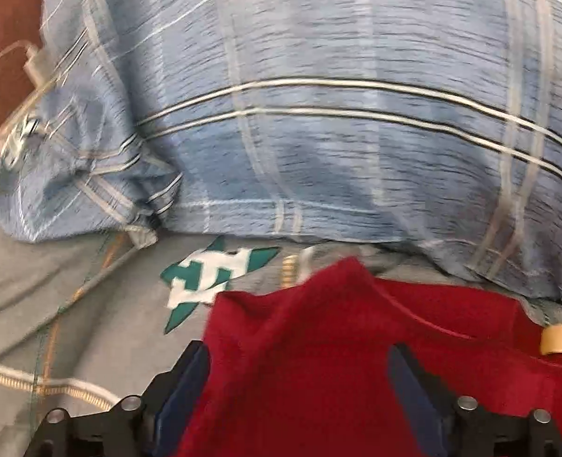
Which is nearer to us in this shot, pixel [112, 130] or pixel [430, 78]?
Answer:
Pixel [430, 78], by the look of it.
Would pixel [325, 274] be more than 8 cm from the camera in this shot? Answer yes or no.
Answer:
yes
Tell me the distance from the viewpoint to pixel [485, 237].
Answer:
It's about 13.0 cm away.
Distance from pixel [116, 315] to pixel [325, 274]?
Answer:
19.5 cm or so.
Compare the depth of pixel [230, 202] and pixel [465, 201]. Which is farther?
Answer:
Pixel [230, 202], I'd say.
